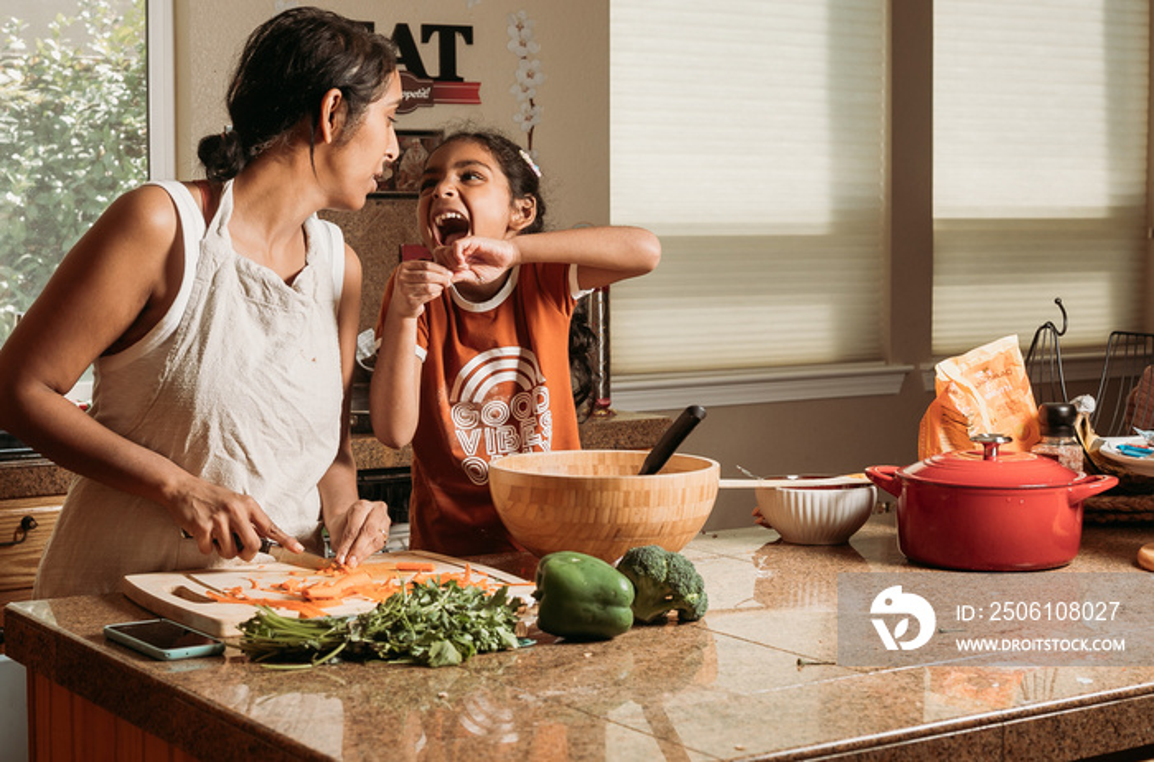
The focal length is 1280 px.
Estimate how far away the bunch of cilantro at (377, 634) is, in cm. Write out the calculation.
Edges: (242, 623), (516, 621)
Physical size ≈ 24.5 cm
Size in pixels = √((516 − 242)² + (623 − 621)²) = 274 px
Distance = focal length × physical size / size in pixels = 1280 × 24.5 / 274 = 114.5 cm
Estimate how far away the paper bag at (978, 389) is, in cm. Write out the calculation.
Edges: (1012, 334), (1012, 451)
Physical size ≈ 17.7 cm
Size in pixels = 451 − 334 = 117 px
Distance = focal length × physical size / size in pixels = 1280 × 17.7 / 117 = 193.6 cm
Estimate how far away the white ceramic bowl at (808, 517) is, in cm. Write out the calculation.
Edges: (757, 515), (875, 506)
Physical size ≈ 15.7 cm
Size in pixels = √((875 − 757)² + (515 − 506)²) = 118 px
Distance = focal length × physical size / size in pixels = 1280 × 15.7 / 118 = 170.3 cm
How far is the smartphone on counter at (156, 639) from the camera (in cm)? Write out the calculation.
Edges: (103, 629), (225, 647)
Physical size ≈ 11.4 cm
Size in pixels = √((225 − 103)² + (647 − 629)²) = 123 px
Distance = focal length × physical size / size in pixels = 1280 × 11.4 / 123 = 118.6 cm
